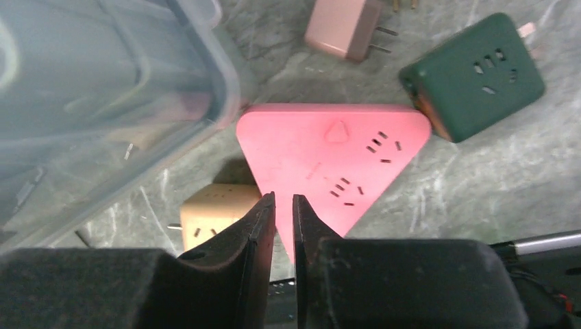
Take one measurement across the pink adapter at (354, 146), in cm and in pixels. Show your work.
Physical size ≈ 12.6 cm
Endpoints: (259, 188), (425, 116)
Size in pixels = √((425 − 259)² + (188 − 116)²) = 181 px
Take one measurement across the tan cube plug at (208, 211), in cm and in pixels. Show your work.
Physical size ≈ 6.2 cm
Endpoints: (182, 229), (249, 185)
Size in pixels = √((249 − 182)² + (229 − 185)²) = 80 px
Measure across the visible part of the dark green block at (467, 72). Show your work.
Physical size ≈ 5.5 cm
Endpoints: (449, 39), (495, 122)
Size in pixels = √((495 − 449)² + (122 − 39)²) = 95 px
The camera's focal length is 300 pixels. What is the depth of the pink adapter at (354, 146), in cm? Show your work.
Distance from the camera = focal length × physical size / size in pixels = 300 × 12.6 / 181 = 20.9 cm
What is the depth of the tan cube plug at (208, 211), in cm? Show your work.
Distance from the camera = focal length × physical size / size in pixels = 300 × 6.2 / 80 = 23.2 cm
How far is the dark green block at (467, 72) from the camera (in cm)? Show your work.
Distance from the camera = focal length × physical size / size in pixels = 300 × 5.5 / 95 = 17.4 cm
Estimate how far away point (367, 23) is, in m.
0.198
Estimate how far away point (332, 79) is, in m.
0.235
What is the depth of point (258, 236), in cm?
9.5
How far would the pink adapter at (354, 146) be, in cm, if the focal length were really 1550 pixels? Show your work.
Distance from the camera = focal length × physical size / size in pixels = 1550 × 12.6 / 181 = 107.9 cm
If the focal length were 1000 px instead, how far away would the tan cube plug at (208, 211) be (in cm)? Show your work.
Distance from the camera = focal length × physical size / size in pixels = 1000 × 6.2 / 80 = 77.5 cm
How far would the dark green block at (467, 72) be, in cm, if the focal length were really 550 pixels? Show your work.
Distance from the camera = focal length × physical size / size in pixels = 550 × 5.5 / 95 = 31.8 cm
